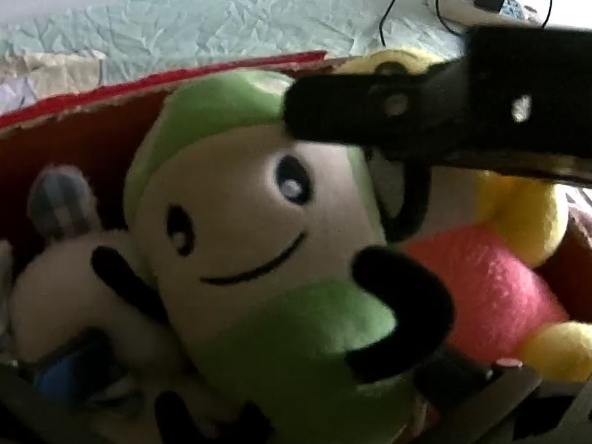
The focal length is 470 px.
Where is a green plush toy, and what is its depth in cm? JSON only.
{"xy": [254, 224], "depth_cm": 11.5}
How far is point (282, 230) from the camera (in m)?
0.115
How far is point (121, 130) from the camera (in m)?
0.192
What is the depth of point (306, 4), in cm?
52.5
